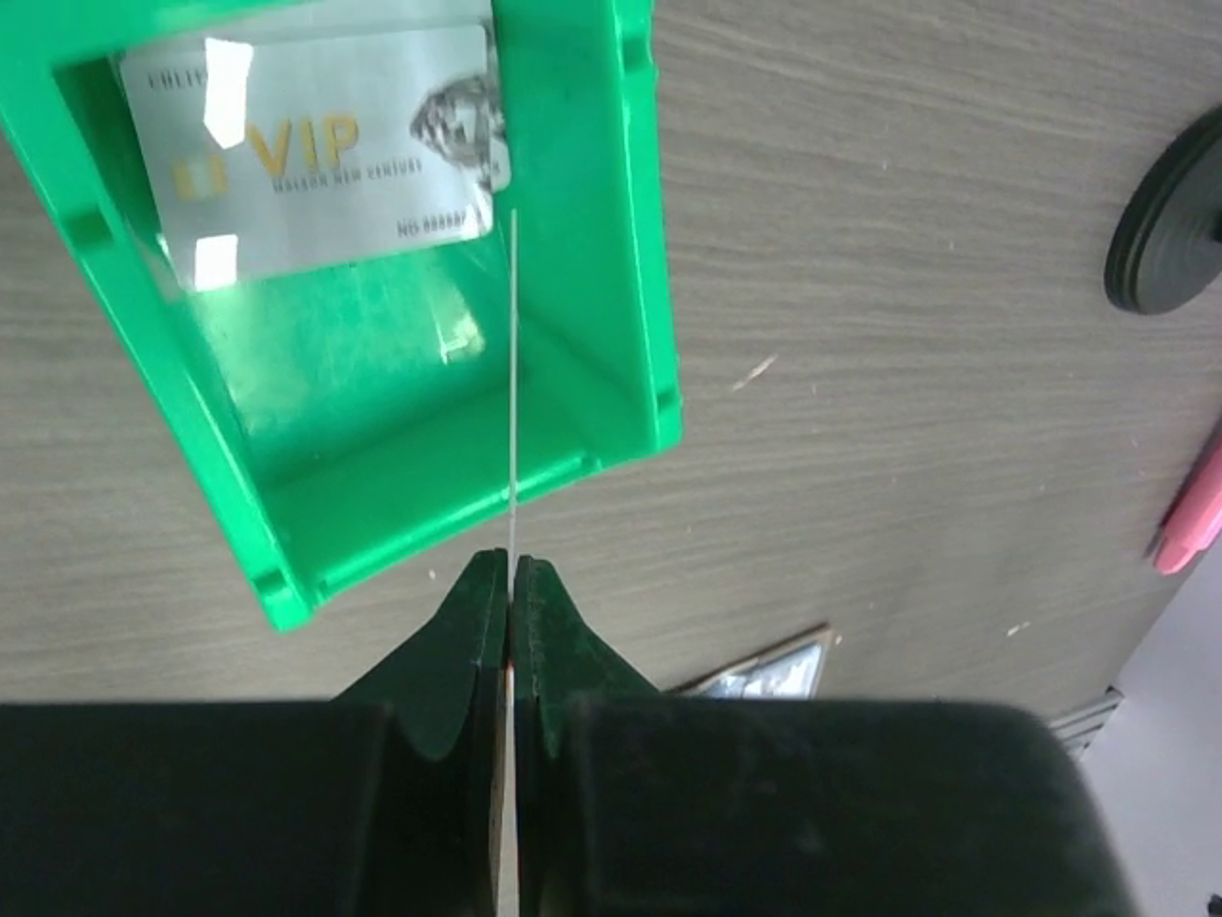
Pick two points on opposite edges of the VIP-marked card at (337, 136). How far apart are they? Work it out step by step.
True size ≈ 8.9 cm
Edge pixels: (149, 172), (501, 105)
Size in the image = √((501 − 149)² + (172 − 105)²) = 358 px
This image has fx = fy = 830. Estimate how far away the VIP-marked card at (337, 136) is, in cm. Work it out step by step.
Distance = focal length × true size ÷ size in the image = 830 × 8.9 ÷ 358 = 20.6 cm
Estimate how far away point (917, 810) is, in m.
0.031
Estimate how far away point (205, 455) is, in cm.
17.2
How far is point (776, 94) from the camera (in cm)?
28.5
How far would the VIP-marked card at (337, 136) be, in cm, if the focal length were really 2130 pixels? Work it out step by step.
Distance = focal length × true size ÷ size in the image = 2130 × 8.9 ÷ 358 = 53.0 cm
